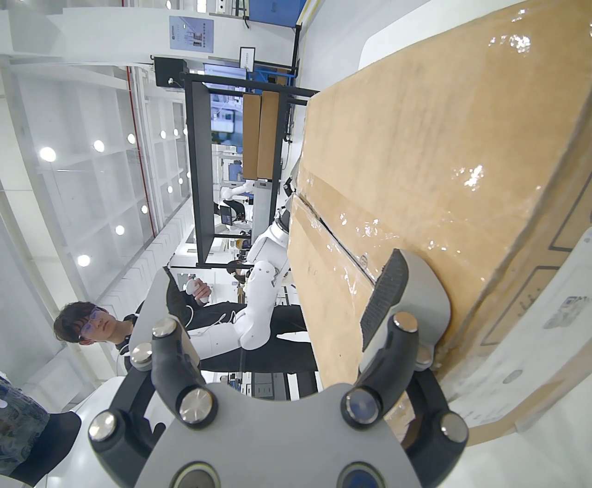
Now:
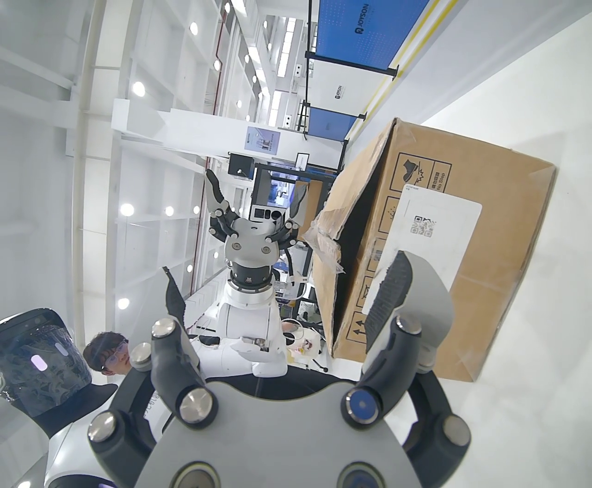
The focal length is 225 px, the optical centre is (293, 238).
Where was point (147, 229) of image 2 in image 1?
[79, 174]
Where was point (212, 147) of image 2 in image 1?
[130, 53]
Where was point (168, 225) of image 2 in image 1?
[102, 163]
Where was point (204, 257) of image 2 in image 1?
[157, 194]
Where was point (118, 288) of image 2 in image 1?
[71, 245]
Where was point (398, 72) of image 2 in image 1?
out of view
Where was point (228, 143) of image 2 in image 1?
[148, 44]
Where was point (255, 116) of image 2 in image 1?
[178, 2]
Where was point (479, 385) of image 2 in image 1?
[524, 432]
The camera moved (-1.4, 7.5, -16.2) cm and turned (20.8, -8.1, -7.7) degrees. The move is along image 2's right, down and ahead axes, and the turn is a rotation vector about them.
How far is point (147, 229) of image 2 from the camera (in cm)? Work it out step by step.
In image 1: (79, 174)
Lens distortion: too large to triangulate
Estimated depth: about 410.9 cm
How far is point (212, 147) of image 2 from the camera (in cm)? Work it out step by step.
In image 1: (130, 53)
Lens distortion: too large to triangulate
Estimated depth: about 408.2 cm
